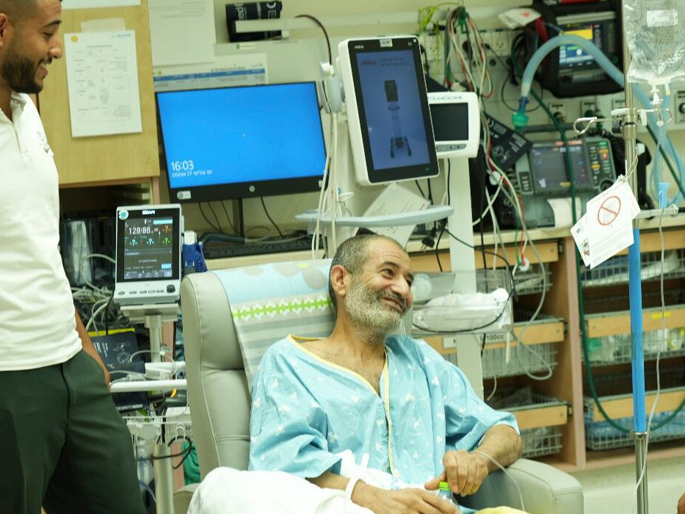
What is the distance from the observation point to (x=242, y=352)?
2766 mm

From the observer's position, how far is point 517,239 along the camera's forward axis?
4.24m

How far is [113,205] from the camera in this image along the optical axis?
171 inches

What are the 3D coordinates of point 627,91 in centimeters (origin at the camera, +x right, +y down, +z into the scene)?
(70, -41, 294)

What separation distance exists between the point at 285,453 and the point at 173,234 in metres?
0.83

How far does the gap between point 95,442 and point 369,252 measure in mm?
778

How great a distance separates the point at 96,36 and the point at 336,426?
176 centimetres

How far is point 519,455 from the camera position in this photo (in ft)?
8.86

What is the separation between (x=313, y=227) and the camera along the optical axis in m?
4.13

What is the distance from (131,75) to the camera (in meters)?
3.83

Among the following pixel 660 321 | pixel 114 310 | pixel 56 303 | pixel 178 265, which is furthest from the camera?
pixel 660 321

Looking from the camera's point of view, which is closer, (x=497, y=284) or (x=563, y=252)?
(x=497, y=284)

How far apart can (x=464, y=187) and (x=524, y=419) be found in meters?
1.26

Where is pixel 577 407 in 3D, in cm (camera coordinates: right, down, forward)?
(85, 55, 433)

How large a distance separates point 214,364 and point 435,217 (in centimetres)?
70

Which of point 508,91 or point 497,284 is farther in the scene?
point 508,91

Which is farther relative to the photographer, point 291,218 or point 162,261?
point 291,218

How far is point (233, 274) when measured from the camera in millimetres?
2838

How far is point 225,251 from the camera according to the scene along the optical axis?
158 inches

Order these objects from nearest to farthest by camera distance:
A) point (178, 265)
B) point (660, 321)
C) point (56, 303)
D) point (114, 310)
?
1. point (56, 303)
2. point (178, 265)
3. point (114, 310)
4. point (660, 321)

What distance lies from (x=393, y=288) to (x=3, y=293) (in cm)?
90

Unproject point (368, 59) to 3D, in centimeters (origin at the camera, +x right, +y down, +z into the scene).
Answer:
(7, -51, 309)

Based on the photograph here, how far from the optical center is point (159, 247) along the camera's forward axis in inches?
122
